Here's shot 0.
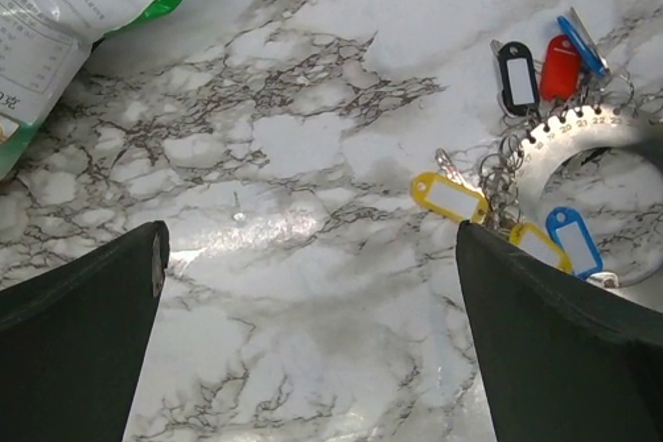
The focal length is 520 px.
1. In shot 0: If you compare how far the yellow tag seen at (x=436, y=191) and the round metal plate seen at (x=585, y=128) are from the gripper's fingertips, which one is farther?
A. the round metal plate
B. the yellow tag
A
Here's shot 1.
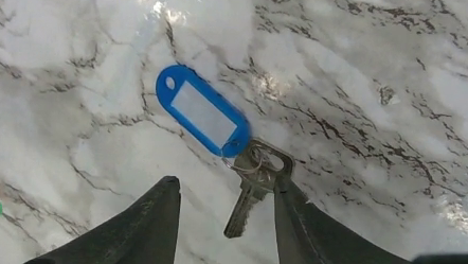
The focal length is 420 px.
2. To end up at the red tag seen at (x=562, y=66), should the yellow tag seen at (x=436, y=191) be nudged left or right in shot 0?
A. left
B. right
B
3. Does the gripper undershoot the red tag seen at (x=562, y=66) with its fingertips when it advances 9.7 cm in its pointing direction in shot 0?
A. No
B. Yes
B
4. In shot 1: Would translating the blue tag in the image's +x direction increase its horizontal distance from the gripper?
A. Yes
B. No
B
